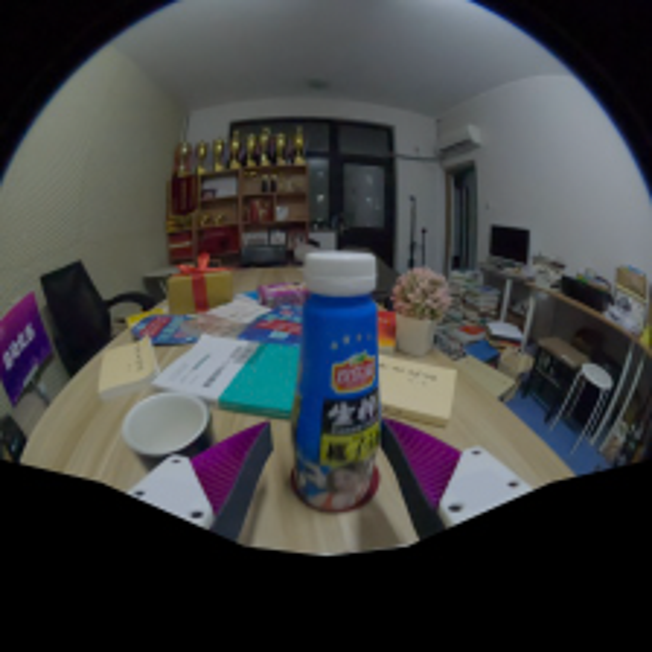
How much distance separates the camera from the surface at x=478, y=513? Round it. 5 centimeters
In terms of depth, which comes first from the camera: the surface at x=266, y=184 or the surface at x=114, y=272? The surface at x=114, y=272
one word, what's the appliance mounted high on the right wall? aircon
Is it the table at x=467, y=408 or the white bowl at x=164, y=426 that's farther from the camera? The table
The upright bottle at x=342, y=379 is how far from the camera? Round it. 13 centimeters
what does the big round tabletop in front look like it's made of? light wood
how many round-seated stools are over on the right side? just one
